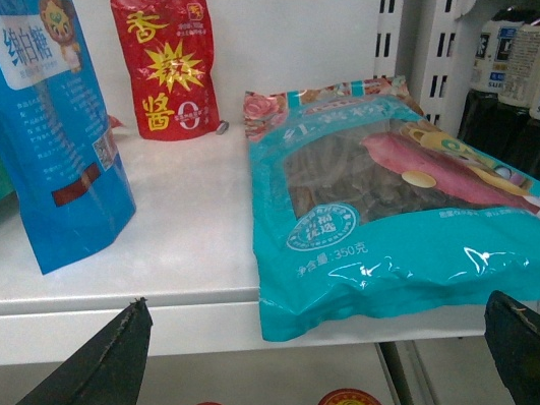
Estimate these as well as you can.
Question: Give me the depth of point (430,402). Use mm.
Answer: Roughly 477 mm.

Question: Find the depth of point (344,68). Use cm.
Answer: Looks like 50.9 cm.

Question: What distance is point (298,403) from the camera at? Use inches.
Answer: Point (298,403) sits about 19.3 in away.

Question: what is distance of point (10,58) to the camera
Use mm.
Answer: Close to 205 mm.

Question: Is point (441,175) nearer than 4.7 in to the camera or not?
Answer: No.

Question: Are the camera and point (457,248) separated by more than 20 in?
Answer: No.

